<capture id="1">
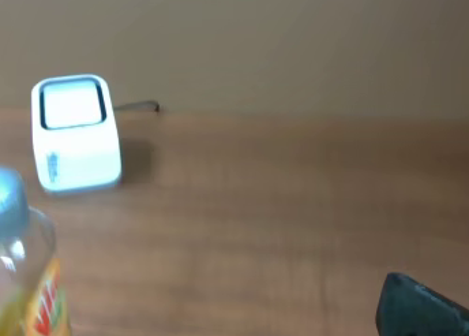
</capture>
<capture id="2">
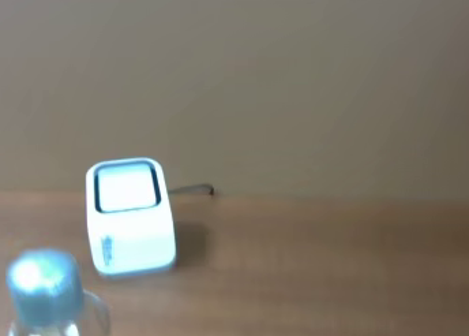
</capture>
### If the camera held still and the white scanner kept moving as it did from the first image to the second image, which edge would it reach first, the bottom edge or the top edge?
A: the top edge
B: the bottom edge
B: the bottom edge

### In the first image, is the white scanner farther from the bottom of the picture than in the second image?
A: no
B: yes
B: yes

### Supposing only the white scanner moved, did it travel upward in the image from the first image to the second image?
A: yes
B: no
B: no

